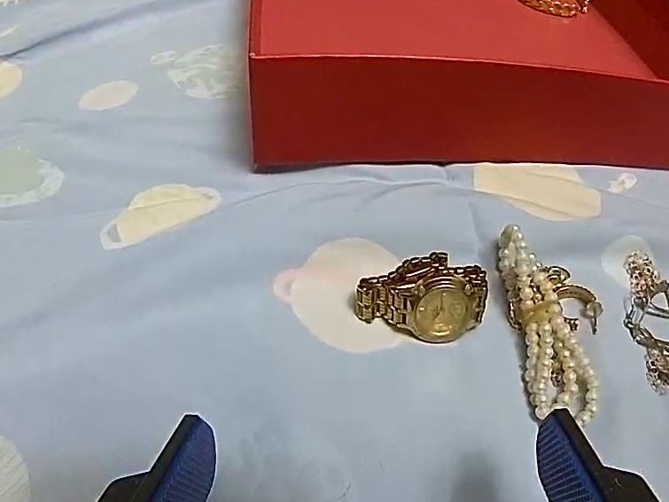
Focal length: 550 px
> need width of the gold watch
Answer in centimeters. Roughly is fine.
4
> Say the depth of the gold watch. Answer in centimeters. Roughly is fine.
16
